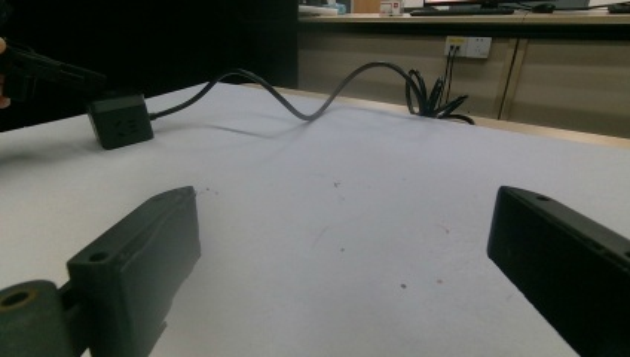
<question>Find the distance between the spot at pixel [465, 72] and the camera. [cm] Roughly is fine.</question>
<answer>About 135 centimeters.</answer>
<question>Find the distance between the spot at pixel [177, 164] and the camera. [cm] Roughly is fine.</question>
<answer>About 34 centimeters.</answer>
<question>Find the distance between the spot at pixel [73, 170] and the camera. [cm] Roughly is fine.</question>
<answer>About 34 centimeters.</answer>
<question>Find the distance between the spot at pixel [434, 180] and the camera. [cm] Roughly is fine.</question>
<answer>About 29 centimeters.</answer>
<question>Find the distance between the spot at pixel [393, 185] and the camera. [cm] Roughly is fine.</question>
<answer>About 29 centimeters.</answer>
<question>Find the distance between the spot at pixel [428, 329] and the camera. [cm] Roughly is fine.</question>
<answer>About 16 centimeters.</answer>
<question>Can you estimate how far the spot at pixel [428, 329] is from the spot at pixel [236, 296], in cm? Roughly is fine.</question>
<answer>About 11 centimeters.</answer>
